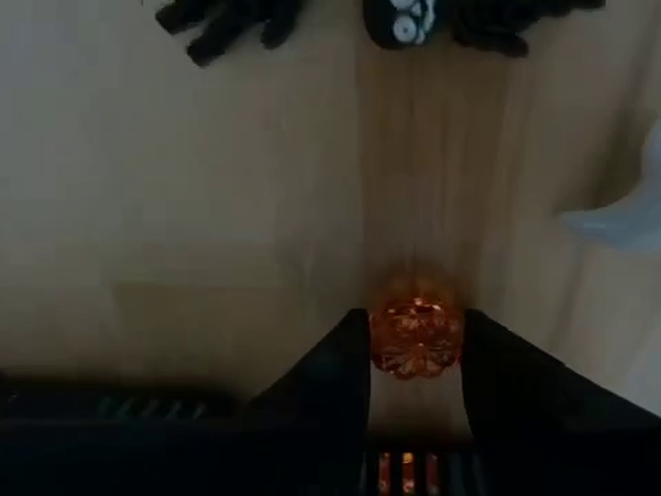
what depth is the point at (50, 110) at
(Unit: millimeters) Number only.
92
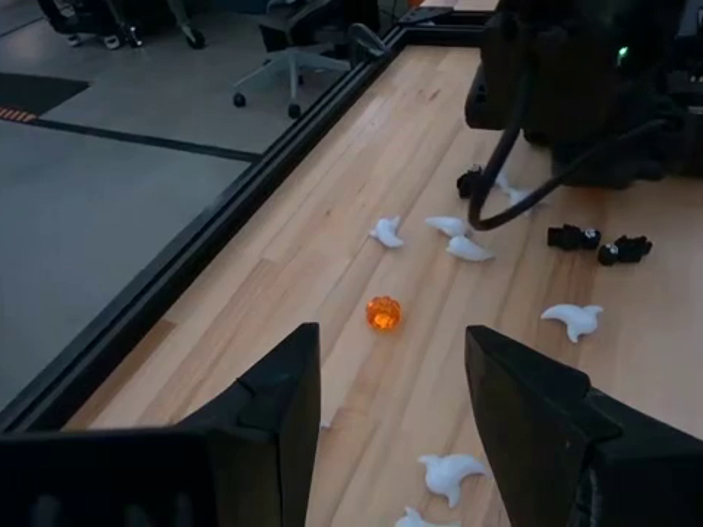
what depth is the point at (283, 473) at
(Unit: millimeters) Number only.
66
